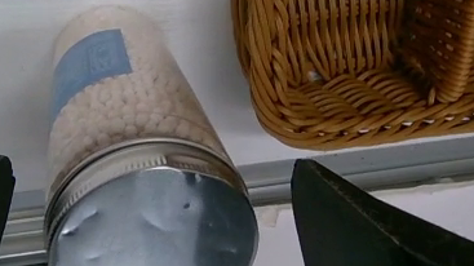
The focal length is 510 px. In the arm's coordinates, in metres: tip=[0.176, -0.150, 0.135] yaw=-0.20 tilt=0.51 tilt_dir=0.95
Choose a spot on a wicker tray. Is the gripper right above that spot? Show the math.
Wicker tray: at (399, 17)
Spot straight below the gripper: (148, 169)
Gap right in the picture: about 0.160 m
Gap up in the picture: about 0.011 m
Picture right, in the arm's axes = (cos(yaw), sin(yaw)) = (cos(-0.20), sin(-0.20)) = (0.980, -0.199)
Picture up, in the arm's axes = (-sin(yaw), cos(yaw)) = (0.199, 0.980)
Move = gap right * picture right + gap up * picture up = 0.160 * (0.980, -0.199) + 0.011 * (0.199, 0.980) = (0.159, -0.021) m
New position = tip + move = (0.176, -0.150) + (0.159, -0.021) = (0.335, -0.171) m
Distance to move = sqrt(0.159^2 + (-0.021)^2) = 0.160 m
Lined up (within 0.02 m)? 0.160 >= 0.02, so no
